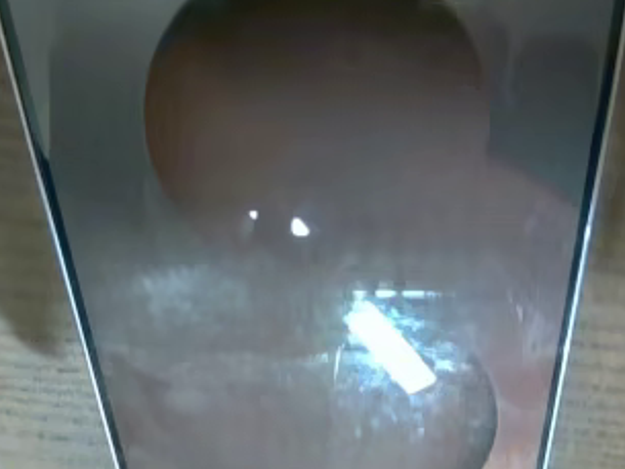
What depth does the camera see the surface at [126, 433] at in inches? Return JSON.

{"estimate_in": 4.6}

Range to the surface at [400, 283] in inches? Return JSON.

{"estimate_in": 4.1}

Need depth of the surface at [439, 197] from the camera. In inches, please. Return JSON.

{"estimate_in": 3.8}

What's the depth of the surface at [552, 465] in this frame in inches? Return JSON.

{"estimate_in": 5.2}

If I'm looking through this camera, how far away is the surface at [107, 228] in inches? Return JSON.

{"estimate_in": 3.9}

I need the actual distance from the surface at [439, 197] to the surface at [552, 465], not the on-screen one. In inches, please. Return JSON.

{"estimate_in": 2.7}

